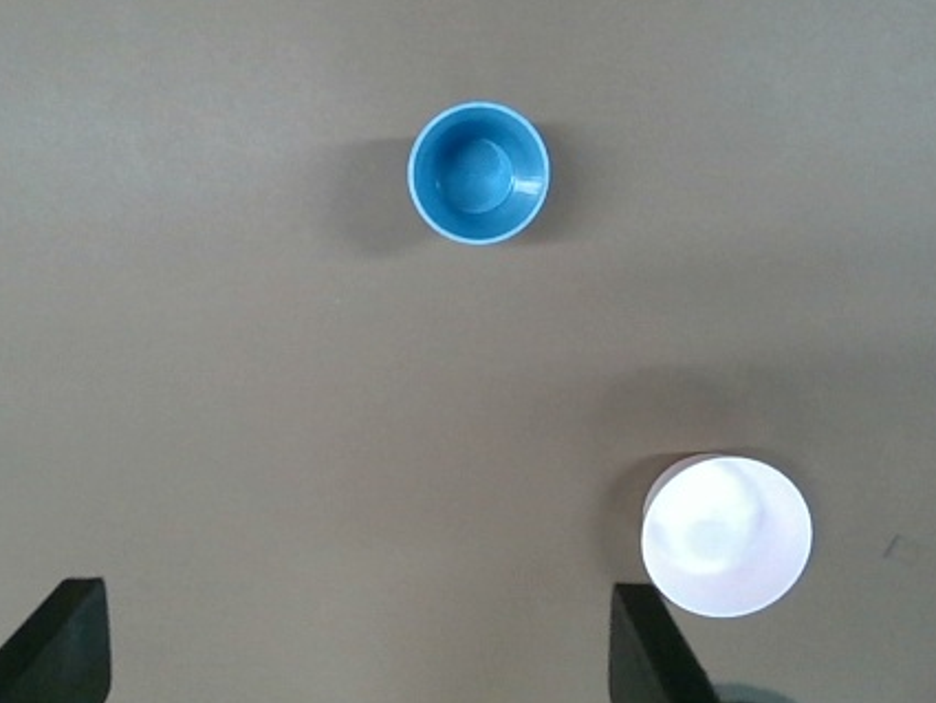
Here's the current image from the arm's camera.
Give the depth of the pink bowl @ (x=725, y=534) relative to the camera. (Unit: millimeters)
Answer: approximately 629 mm
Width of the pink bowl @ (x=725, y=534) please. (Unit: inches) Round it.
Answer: approximately 5 in
